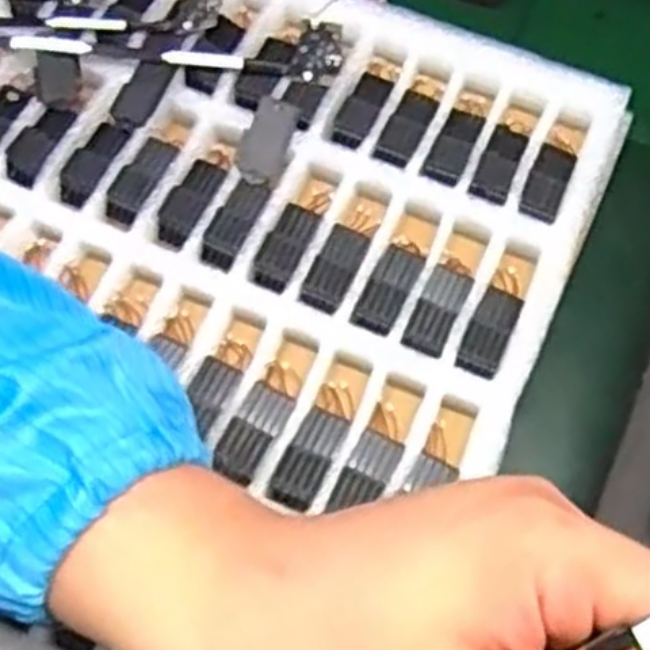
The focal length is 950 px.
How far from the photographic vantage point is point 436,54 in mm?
455

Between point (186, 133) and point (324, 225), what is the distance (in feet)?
0.28

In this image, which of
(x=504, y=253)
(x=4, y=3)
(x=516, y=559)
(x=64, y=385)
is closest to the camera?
(x=516, y=559)

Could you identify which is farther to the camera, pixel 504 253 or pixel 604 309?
pixel 604 309

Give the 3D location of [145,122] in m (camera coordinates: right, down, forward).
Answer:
(-0.084, -0.095, 0.445)

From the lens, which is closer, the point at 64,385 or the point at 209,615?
the point at 209,615

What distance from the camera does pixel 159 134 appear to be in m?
0.45

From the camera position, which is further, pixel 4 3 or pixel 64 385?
pixel 4 3

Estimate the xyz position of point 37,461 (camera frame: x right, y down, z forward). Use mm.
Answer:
(-76, 35, 264)

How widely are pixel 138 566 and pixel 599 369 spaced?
1.067ft

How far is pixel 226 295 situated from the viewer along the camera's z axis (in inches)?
16.29

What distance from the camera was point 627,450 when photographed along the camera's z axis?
1.256ft

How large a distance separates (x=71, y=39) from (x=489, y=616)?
0.35 meters

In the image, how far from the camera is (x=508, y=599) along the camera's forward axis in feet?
0.72

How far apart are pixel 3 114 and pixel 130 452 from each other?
246 mm

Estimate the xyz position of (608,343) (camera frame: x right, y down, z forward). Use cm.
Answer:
(15.6, 1.0, 51.2)

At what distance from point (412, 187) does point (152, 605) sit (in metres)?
0.24

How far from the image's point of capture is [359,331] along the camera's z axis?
1.336ft

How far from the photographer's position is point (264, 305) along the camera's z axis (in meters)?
0.41

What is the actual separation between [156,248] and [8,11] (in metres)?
0.15

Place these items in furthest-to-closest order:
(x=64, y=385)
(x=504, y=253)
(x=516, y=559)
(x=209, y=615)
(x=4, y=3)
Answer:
(x=4, y=3), (x=504, y=253), (x=64, y=385), (x=209, y=615), (x=516, y=559)

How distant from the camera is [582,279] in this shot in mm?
508

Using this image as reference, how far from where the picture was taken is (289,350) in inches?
16.51
